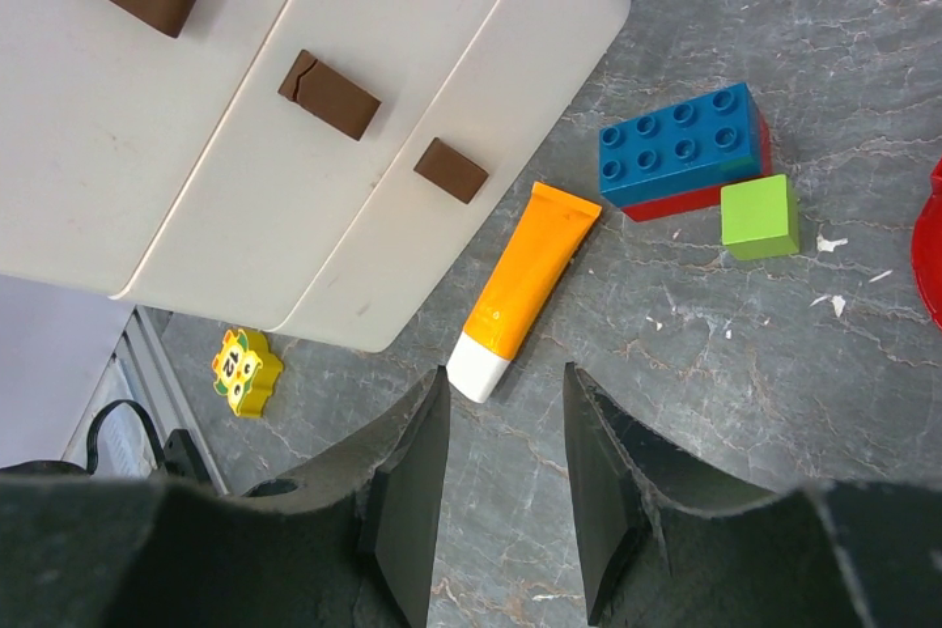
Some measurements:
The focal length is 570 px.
Prompt: If a vertical line swept across the image from left to right, which would it hit last: the blue brick seen at (686,149) or the white cap seen at (478,366)?
Response: the blue brick

Prompt: If something struck the blue brick seen at (686,149) on its right as seen in the photo, would the blue brick seen at (686,149) move toward the middle or the edge of the frame?
Response: the middle

Prompt: If I add a logo on one half, which half keeps it off the lime brick seen at (758,202), left or right?
Response: left

Prompt: Sorting by position in the frame with the lowest in the image listed first, which of the white cap seen at (478,366) or the lime brick seen at (758,202) comes first?
Response: the white cap

Prompt: Is there more horizontal room between the lime brick seen at (758,202) and the left edge of the photo than between it and the right edge?
Response: yes

